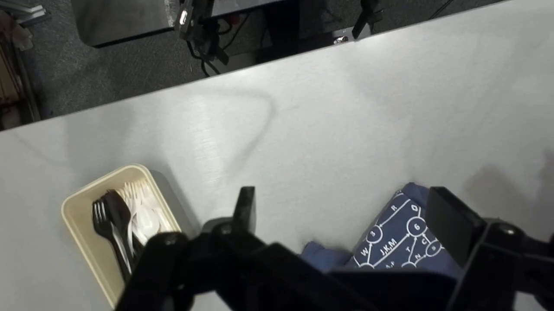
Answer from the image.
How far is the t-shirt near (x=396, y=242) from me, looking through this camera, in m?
0.447
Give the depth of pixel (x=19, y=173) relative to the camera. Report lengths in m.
0.540
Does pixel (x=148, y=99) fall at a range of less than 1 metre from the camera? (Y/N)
Y
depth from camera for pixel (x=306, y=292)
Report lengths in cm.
7.9
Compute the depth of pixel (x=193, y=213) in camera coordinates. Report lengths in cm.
52.3
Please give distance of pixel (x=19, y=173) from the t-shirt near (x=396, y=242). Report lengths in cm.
62.0
